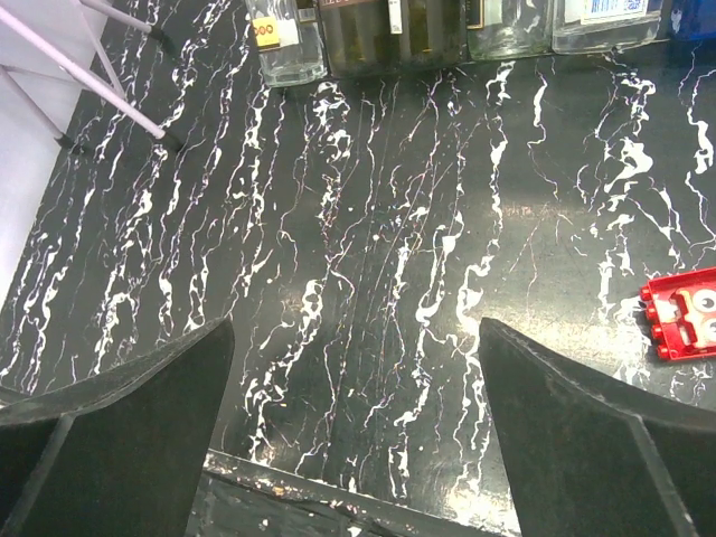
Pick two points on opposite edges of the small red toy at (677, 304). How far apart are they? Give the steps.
Actual span: about 6.7 cm
Edge pixels: (677, 274), (677, 360)
Span in the image = 360 - 274 = 86 px
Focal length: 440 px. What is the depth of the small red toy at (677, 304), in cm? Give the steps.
Distance from the camera = focal length * actual span / span in the image = 440 * 6.7 / 86 = 34.3 cm
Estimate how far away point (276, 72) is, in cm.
55.1
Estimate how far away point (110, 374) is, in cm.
9.6
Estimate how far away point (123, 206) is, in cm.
64.3
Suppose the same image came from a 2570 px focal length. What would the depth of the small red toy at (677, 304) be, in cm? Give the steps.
Distance from the camera = focal length * actual span / span in the image = 2570 * 6.7 / 86 = 200.2 cm
